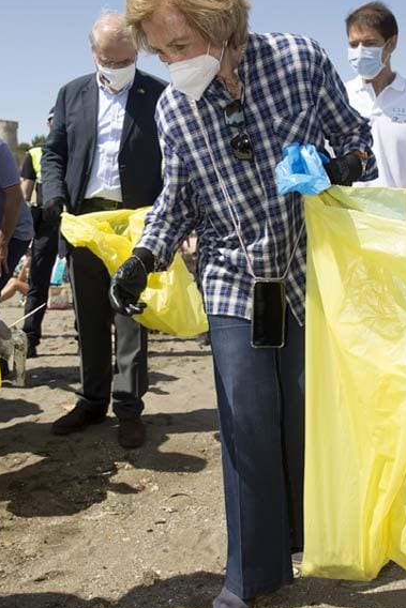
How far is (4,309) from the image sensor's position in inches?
369

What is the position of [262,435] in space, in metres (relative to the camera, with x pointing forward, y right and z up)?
(2.51, 0.18, -0.40)

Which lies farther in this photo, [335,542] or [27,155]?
[27,155]

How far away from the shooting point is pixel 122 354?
429 centimetres

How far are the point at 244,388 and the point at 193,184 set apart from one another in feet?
2.11

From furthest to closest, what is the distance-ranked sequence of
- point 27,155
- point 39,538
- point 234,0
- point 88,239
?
1. point 27,155
2. point 88,239
3. point 39,538
4. point 234,0

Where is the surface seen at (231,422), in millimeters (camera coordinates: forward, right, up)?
(2537, 90, -366)

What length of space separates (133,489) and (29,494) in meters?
0.46

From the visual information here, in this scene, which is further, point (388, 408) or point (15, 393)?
point (15, 393)

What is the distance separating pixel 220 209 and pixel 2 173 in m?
3.02

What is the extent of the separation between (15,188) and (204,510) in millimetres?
2604

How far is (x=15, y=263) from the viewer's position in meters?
5.66

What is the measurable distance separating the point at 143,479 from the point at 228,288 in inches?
66.5

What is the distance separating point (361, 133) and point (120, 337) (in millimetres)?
2059

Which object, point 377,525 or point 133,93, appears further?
point 133,93

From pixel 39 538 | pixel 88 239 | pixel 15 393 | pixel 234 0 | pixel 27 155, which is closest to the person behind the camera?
pixel 234 0

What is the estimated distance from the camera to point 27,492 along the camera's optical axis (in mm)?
3739

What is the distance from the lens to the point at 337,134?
102 inches

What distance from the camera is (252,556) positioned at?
2.56 metres

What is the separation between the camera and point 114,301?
8.54 ft

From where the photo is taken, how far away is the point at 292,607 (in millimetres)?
2619

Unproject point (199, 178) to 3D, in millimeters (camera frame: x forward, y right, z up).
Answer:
(2499, -10, 383)

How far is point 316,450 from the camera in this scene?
2.39m
